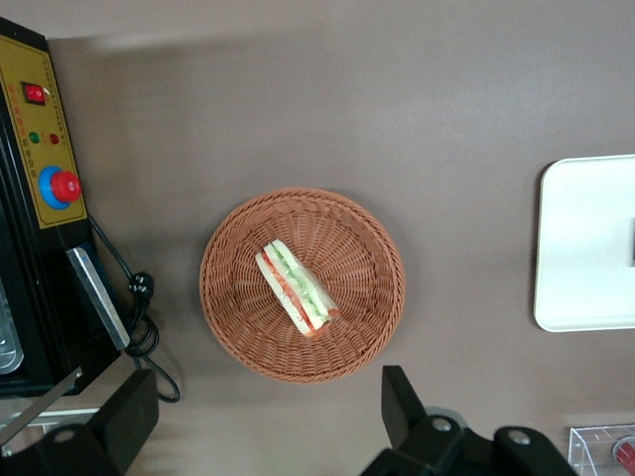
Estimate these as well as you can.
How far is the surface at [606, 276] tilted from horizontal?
About 1 degree.
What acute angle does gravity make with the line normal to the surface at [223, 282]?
About 59 degrees.
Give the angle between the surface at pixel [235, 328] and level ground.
About 58 degrees.
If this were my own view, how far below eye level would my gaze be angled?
About 78 degrees.
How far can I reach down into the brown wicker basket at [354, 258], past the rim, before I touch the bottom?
About 5 cm.
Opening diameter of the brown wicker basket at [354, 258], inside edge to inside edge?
About 28 cm.
